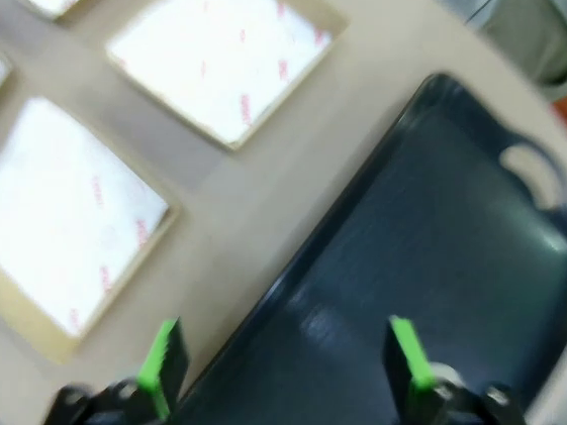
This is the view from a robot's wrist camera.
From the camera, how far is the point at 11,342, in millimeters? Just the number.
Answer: 220
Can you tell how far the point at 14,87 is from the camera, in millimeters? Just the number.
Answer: 236
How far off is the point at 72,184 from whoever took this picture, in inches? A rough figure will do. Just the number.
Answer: 9
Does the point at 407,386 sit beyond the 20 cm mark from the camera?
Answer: no
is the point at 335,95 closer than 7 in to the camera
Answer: no
